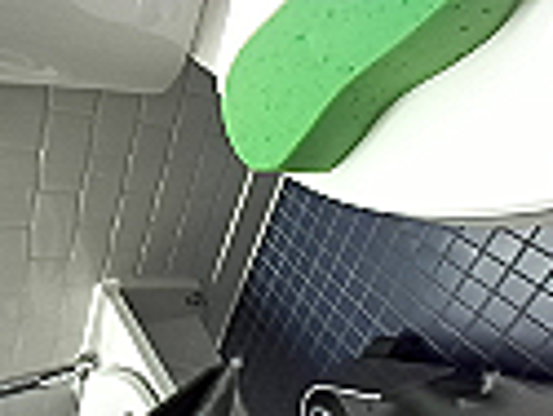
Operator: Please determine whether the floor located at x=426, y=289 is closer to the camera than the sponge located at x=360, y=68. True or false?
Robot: false
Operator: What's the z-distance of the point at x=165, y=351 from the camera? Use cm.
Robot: 101.3 cm
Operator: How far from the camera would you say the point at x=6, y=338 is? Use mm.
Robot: 845 mm
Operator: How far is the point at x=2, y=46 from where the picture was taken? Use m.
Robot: 0.459 m
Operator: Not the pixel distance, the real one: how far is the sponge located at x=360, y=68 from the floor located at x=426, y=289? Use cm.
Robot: 62.4 cm
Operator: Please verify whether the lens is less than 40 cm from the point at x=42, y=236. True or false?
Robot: false
